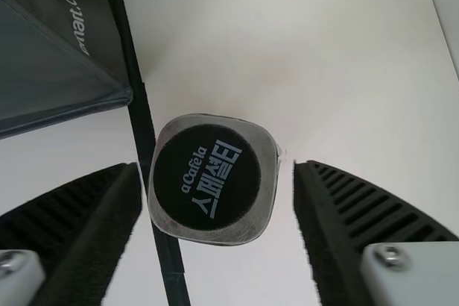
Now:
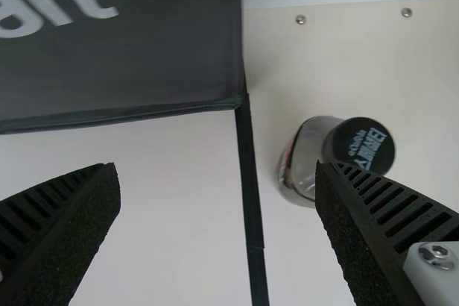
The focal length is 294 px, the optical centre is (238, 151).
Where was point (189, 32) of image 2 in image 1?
out of view
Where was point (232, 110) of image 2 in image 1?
[125, 107]
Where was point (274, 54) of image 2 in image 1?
[170, 28]
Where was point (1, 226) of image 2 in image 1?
on the gripper
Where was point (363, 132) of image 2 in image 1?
[203, 150]
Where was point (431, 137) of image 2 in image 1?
[373, 105]
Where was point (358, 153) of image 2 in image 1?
[199, 186]
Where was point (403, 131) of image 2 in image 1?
[339, 103]
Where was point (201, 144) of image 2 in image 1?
[91, 156]
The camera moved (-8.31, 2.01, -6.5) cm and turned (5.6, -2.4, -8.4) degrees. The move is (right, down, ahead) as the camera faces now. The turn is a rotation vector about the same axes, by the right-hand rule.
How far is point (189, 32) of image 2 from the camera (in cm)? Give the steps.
In image 1: out of view, so can't triangulate
Depth ≈ 19.4 cm
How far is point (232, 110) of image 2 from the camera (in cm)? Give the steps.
In image 1: (125, 107)
Lens distortion: small
With the camera's turn undone = (125, 107) rotated by (-5.6, 2.4, 8.4) degrees = (145, 122)
Parallax in x = 145 - 232 = -87 px
Pixels from centre = 145 - 238 = -93 px
Depth = (focal length * move right - pixels from centre * move ahead) / parallax = (294 * (-8.31) - (-93) * (-6.5)) / (-87) = (-2443.14 - 604.5) / (-87) = -3047.64 / (-87) = 35.0 cm
